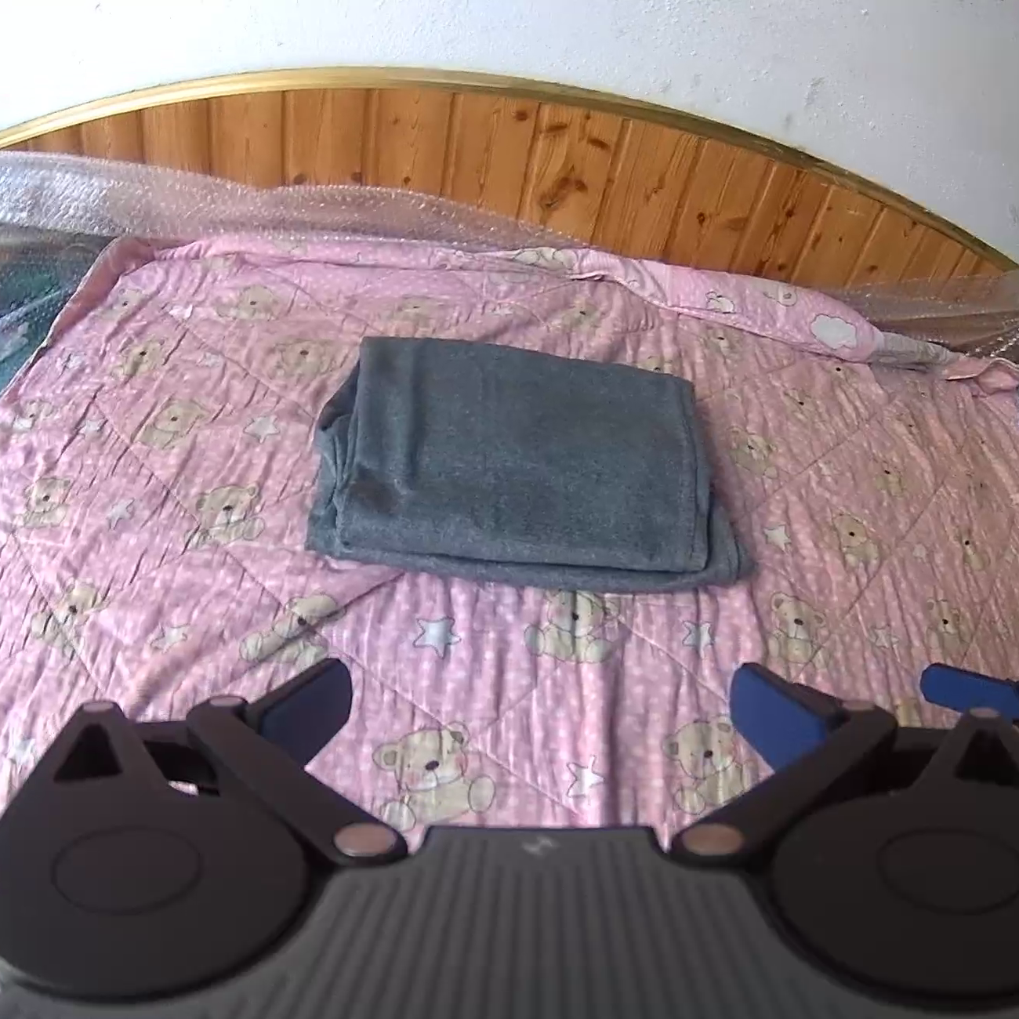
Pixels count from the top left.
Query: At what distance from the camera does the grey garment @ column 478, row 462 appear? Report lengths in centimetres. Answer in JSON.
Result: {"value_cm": 38.3}
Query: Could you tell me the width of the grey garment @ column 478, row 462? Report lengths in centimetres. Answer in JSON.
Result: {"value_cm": 28.4}
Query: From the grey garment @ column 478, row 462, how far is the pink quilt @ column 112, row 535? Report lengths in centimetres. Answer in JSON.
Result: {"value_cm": 27.3}
